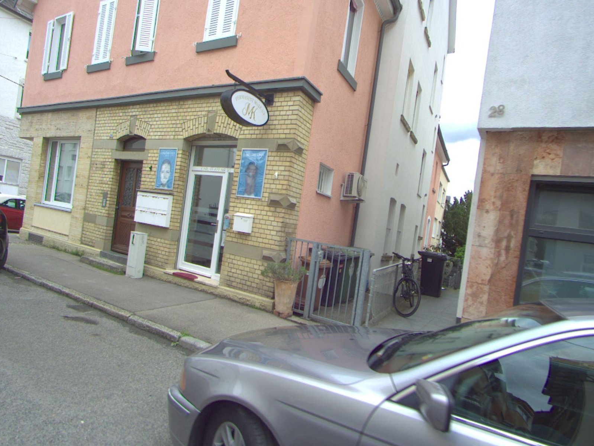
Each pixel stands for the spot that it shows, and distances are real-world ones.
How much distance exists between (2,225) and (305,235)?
5527 millimetres

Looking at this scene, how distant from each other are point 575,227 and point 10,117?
26919 millimetres

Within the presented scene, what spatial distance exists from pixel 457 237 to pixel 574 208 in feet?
101

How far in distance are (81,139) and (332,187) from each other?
23.6 feet

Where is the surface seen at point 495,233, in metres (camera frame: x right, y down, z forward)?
(2.47, 0.12, 4.51)

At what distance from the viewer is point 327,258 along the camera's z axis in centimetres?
705

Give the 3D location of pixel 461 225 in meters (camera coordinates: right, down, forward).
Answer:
(14.67, 0.20, 32.33)

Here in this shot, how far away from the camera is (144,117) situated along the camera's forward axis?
341 inches

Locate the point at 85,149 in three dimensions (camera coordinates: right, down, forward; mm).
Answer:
(-5627, -1871, 9961)

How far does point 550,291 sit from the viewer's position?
4307mm

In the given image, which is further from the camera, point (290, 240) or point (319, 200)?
point (319, 200)

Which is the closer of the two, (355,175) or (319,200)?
(319,200)

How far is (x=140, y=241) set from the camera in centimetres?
785

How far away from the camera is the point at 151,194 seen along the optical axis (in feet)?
26.7

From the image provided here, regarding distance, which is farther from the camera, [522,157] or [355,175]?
[355,175]

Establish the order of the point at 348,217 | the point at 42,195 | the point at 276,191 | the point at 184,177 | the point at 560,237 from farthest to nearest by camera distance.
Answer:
the point at 42,195, the point at 348,217, the point at 184,177, the point at 276,191, the point at 560,237

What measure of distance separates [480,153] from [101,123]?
9.07 m

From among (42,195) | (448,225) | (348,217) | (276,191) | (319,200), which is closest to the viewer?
(276,191)

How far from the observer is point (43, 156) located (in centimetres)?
1151

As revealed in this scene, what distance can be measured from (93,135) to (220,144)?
4476mm

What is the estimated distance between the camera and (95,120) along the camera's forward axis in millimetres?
9805

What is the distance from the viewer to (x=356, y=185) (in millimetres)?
8266

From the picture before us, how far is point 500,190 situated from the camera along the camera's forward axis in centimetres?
450
